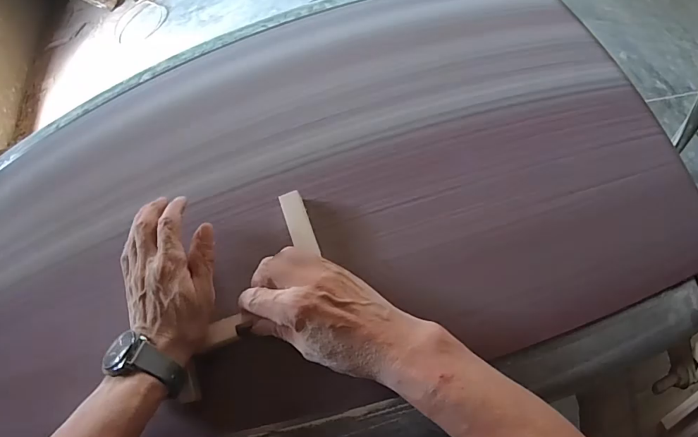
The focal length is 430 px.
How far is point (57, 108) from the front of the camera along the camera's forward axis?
186.4cm

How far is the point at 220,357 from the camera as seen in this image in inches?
13.52

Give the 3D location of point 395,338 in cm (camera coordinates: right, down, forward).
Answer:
(3.2, 7.9, 28.1)

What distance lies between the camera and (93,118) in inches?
20.21

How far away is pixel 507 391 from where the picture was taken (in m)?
0.251

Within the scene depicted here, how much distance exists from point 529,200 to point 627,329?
15.2 cm

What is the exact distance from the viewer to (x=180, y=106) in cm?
47.9

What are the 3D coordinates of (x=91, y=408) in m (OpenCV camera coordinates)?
(-0.186, 0.134, 0.251)

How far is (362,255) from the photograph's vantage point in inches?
15.15

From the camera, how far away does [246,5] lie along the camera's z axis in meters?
1.925

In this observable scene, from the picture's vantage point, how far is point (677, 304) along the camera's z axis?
0.326 meters

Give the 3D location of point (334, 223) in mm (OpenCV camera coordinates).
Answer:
(-13, 5, 394)

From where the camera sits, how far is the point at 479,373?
267 millimetres
